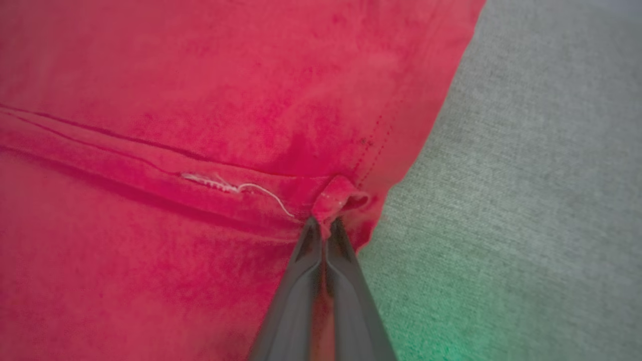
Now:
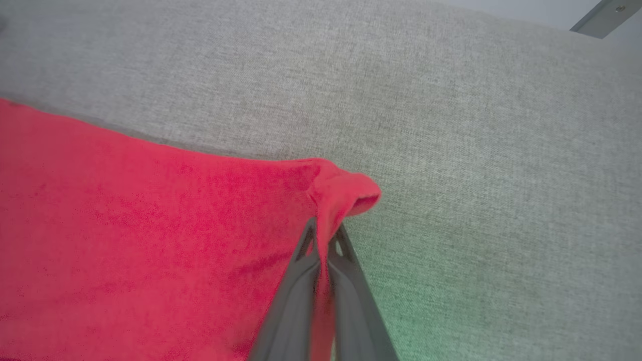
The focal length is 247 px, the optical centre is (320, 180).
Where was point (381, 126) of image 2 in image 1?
[505, 77]
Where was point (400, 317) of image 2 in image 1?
[523, 311]
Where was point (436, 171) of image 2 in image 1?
[570, 140]
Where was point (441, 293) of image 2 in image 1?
[573, 288]
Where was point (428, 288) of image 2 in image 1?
[558, 279]
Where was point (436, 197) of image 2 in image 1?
[570, 170]
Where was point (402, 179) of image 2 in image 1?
[531, 142]
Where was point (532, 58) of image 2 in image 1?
out of view
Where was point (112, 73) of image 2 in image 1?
out of view
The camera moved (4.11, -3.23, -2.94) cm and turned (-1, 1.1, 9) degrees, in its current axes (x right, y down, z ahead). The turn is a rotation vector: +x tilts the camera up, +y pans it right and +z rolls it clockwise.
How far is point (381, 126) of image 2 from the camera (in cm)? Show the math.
Match in image 1: (505, 77)
Lens distortion: small
Corrected for the turn = (505, 77) rotated by (1, -1.1, -9) degrees = (481, 46)
Shift in x = 481 - 381 = 100 px
Pixels from centre = 481 - 320 = 161 px
Depth = (focal length × move right - pixels from centre × move ahead) / shift = (247 × 4.11 - 161 × (-2.94)) / 100 = (1015.17 - (-473.34)) / 100 = 1488.51 / 100 = 14.9 cm
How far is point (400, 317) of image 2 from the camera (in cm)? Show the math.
Match in image 1: (523, 311)
Lens distortion: too large to triangulate
Depth by eye ≈ 12.1 cm
